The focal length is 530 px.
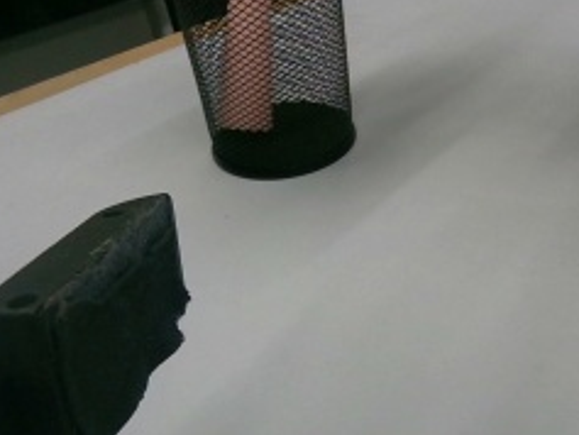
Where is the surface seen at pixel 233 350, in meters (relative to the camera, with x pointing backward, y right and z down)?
(-0.198, -0.020, 0.049)

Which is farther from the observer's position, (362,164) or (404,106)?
(404,106)

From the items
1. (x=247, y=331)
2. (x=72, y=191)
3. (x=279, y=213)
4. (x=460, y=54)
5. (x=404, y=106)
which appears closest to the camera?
(x=247, y=331)

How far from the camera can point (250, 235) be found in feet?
0.826

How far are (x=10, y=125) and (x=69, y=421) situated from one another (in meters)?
0.368

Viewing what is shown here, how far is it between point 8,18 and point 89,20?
213 millimetres

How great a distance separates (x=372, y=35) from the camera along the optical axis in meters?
0.448

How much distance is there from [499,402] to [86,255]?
134 millimetres

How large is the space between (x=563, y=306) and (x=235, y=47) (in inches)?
7.05

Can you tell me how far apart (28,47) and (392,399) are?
5.851 ft

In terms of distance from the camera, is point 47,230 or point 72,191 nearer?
point 47,230

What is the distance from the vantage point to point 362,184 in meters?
0.272

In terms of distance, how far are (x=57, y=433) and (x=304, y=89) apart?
21.4cm

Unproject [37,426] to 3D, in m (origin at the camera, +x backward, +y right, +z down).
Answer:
(-0.074, -0.032, 0.027)

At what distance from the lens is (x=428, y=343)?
183mm

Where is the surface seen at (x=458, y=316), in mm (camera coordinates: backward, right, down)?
(-190, 63, 37)

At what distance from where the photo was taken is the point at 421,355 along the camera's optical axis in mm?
179

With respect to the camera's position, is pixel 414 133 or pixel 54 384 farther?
pixel 414 133

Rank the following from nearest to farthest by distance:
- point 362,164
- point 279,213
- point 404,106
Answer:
1. point 279,213
2. point 362,164
3. point 404,106

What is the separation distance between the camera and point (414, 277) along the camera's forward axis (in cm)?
21.1

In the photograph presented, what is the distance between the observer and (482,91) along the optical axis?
33.8 cm

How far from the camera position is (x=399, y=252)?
225 millimetres

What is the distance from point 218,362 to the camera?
19.4cm
